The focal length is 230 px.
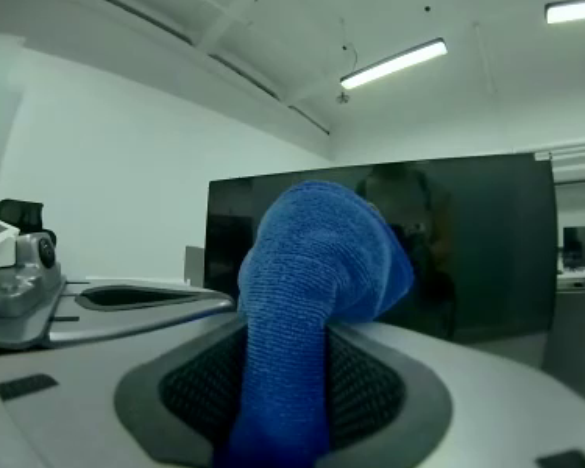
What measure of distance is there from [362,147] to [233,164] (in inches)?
87.30

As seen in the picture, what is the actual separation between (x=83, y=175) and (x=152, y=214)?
0.702 metres

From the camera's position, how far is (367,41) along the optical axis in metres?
2.114

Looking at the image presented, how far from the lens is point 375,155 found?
11.495 ft

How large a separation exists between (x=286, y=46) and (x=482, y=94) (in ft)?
8.842

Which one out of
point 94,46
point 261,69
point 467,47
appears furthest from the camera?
point 261,69

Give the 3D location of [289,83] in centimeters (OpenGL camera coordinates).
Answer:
(-3.5, 223.8, -306.9)

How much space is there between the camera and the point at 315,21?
6.269 feet

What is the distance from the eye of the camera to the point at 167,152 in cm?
206.1

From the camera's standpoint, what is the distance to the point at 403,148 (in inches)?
125.01

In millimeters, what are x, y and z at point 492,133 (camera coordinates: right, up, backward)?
(2556, 1178, -2296)

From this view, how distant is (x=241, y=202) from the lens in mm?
453

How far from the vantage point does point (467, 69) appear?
2.118m

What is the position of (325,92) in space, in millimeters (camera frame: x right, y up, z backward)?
(520, 2142, -3178)

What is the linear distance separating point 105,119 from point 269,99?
85.86 inches

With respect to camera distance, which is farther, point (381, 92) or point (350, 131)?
point (350, 131)

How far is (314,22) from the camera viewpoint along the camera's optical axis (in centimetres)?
193.8

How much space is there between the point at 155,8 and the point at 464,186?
3.363 m

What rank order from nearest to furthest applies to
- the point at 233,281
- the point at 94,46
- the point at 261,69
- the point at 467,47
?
the point at 233,281 < the point at 94,46 < the point at 467,47 < the point at 261,69

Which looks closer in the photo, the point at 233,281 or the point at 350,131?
the point at 233,281

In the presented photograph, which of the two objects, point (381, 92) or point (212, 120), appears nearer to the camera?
point (212, 120)

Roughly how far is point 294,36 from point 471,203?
2.934 m

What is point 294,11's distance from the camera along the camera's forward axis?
1.810 meters
